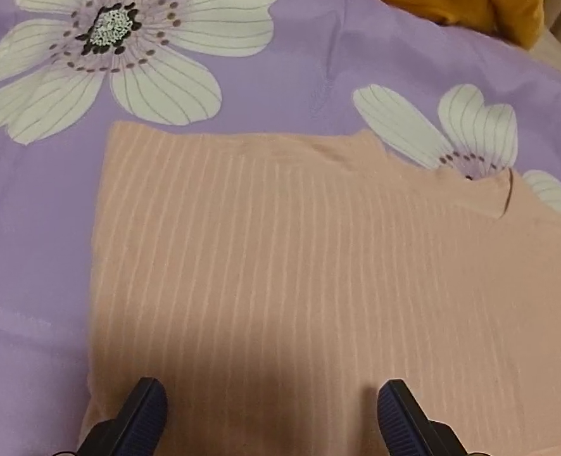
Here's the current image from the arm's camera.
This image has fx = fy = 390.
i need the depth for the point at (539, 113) 30.3 cm.
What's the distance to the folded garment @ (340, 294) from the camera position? 15.7 cm.
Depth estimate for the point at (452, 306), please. 17.0 cm.
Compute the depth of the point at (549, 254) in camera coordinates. 22.3 cm.
